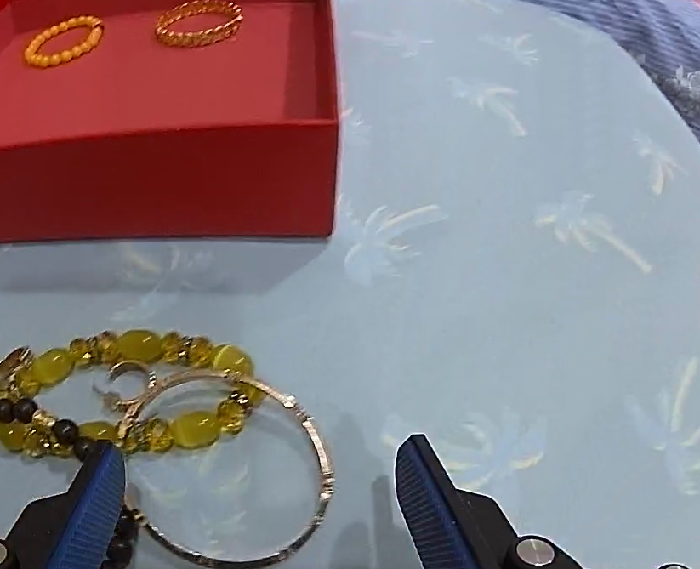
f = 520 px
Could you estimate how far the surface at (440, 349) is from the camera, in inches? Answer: 6.6 inches
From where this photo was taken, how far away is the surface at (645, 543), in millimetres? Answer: 130 millimetres
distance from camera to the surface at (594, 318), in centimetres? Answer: 18.0 centimetres
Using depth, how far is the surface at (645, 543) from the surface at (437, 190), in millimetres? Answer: 153 millimetres
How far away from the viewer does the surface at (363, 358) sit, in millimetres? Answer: 164 millimetres
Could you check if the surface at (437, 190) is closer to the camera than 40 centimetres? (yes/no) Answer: Yes
